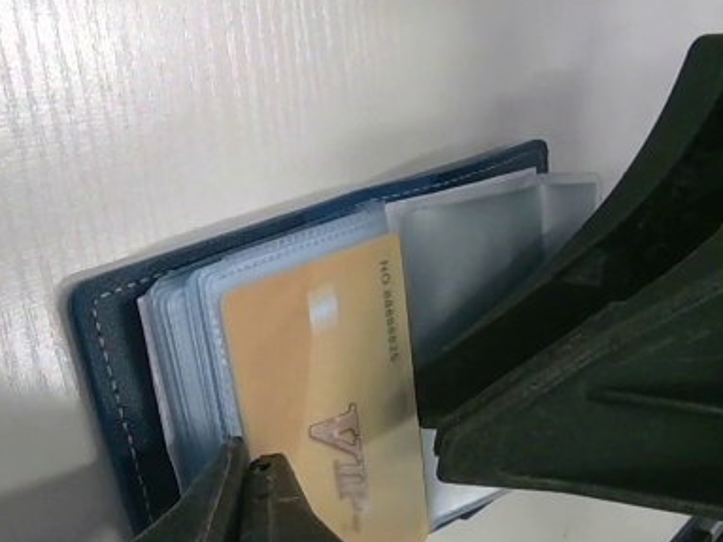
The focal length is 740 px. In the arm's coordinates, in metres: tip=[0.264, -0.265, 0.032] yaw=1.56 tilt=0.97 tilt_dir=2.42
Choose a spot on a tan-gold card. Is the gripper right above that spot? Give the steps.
Tan-gold card: at (314, 331)
Spot straight below the gripper: (204, 453)
Error right in the picture ≈ 0.020 m
Error up in the picture ≈ 0.026 m
Picture right, in the arm's axes = (cos(yaw), sin(yaw)) = (cos(1.56), sin(1.56)) = (0.011, 1.000)
Picture up, in the arm's axes = (-sin(yaw), cos(yaw)) = (-1.000, 0.011)
Move = error right · picture right + error up · picture up = 0.020 · (0.011, 1.000) + 0.026 · (-1.000, 0.011) = (-0.026, 0.020) m
New position = tip + move = (0.264, -0.265) + (-0.026, 0.020) = (0.238, -0.245) m
Distance to move = √((-0.026)² + 0.020²) = 0.033 m
Lined up (within 0.02 m)? 0.033 ≥ 0.02, so no
